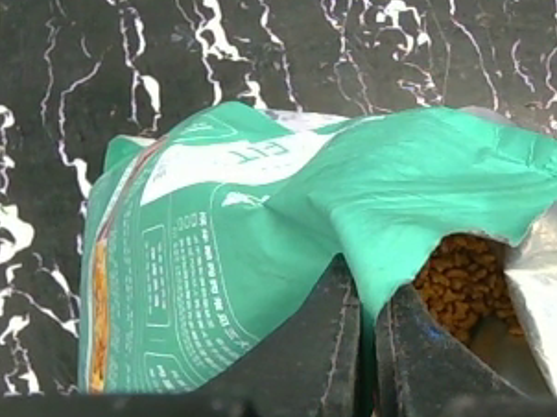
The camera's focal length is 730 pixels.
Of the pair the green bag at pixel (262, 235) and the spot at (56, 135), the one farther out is the spot at (56, 135).
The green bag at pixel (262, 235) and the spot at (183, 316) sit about three centimetres from each other.
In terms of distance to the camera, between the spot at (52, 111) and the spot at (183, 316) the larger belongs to the spot at (52, 111).
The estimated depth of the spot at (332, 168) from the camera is sixteen centimetres.
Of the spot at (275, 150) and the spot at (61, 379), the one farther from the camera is the spot at (61, 379).
